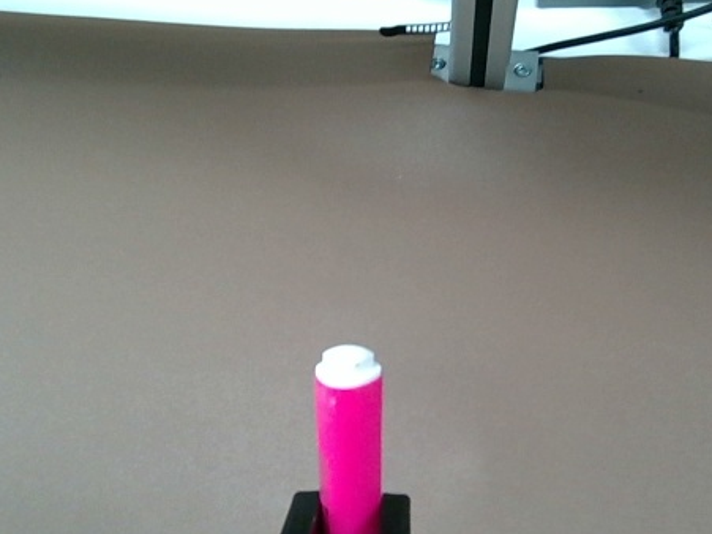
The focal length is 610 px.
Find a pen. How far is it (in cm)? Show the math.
Position in the image: (351, 465)
Endpoints: (324, 515), (378, 515)
Span in pixels = 378 − 324 = 54 px
Physical span ≈ 1.3 cm
Depth = focal length × physical span / span in pixels = 610 × 1.3 / 54 = 14.7 cm
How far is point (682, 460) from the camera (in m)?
0.320
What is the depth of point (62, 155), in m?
0.421
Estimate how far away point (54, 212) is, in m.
0.402
